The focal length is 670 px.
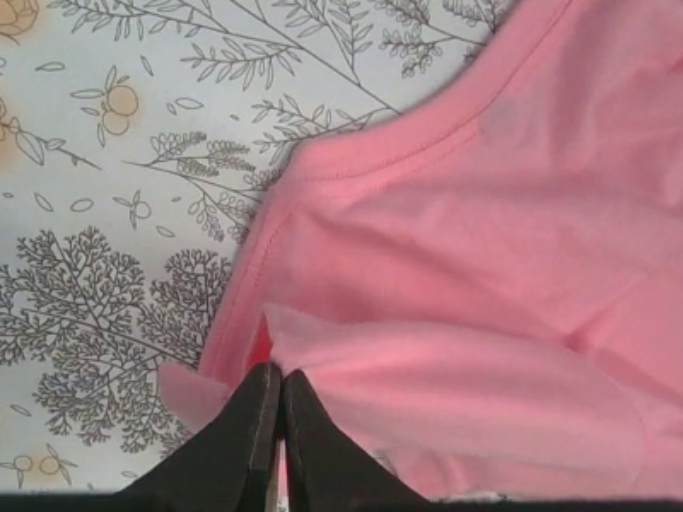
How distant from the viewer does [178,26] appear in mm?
223

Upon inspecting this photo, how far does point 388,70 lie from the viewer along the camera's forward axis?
25.0 centimetres

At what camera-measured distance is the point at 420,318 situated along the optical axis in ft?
0.889

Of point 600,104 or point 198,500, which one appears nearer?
point 198,500

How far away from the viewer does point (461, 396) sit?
0.853 feet

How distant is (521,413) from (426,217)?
3.49 inches

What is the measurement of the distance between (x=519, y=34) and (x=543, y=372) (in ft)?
0.442

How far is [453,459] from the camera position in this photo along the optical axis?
0.274 meters

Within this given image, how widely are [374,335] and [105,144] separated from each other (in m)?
0.115

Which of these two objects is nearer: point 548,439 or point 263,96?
point 263,96

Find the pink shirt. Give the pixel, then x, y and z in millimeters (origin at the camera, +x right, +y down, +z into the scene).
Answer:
(572, 226), at (93, -12, 282)

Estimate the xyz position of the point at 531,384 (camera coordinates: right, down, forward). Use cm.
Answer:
(7.8, 5.3, 27.9)

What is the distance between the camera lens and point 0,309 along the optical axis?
21.4 cm

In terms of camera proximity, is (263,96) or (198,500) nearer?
(198,500)

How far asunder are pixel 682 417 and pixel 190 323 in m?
0.239

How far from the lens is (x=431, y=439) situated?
0.260m

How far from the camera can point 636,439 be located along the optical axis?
0.312m

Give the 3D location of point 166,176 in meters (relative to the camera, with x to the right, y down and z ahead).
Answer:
(-0.060, -0.027, 0.228)
